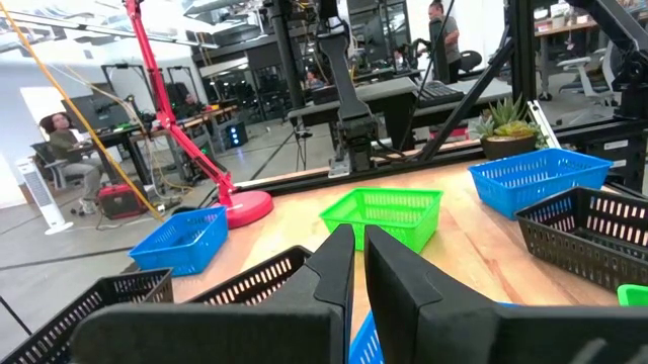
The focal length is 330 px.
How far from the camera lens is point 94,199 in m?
3.728

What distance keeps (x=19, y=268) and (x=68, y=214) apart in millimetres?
863

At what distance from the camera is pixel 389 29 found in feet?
12.346

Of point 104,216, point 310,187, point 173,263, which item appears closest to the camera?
point 173,263

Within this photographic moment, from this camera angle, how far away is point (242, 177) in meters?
3.560

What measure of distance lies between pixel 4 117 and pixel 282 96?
324.9 cm

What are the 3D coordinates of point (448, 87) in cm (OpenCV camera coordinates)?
(45.6, -36.8, 122.9)

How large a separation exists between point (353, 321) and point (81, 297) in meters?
0.345

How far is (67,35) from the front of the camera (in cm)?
387.9

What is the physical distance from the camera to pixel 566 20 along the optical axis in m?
3.600

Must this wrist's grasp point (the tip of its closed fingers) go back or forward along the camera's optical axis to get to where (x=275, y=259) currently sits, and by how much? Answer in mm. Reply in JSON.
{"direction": "forward", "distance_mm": 290}

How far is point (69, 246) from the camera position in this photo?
3.201 m

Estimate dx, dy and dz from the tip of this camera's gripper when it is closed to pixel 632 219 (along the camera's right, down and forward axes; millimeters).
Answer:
(316, 18, 237)

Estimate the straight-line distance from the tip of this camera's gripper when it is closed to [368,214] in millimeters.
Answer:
447

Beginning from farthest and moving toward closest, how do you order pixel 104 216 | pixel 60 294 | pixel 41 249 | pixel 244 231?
pixel 104 216 → pixel 41 249 → pixel 60 294 → pixel 244 231

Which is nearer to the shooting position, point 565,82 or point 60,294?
point 60,294

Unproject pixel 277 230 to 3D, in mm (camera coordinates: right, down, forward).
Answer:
(-90, 82, 603)

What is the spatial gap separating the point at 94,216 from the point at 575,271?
14.682ft

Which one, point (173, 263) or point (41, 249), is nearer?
point (173, 263)

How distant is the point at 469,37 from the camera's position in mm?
4191

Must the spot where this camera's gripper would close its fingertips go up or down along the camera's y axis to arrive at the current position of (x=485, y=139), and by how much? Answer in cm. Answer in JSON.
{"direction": "up", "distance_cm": 11.4}

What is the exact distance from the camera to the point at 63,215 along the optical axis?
3655 millimetres

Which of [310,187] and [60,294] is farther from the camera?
[60,294]

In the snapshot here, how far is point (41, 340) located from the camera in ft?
1.153

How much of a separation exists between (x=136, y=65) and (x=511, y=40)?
474.5 centimetres

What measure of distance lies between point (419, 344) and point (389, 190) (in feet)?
1.532

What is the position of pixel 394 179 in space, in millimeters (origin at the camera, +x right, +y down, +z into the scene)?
(148, -13, 722)
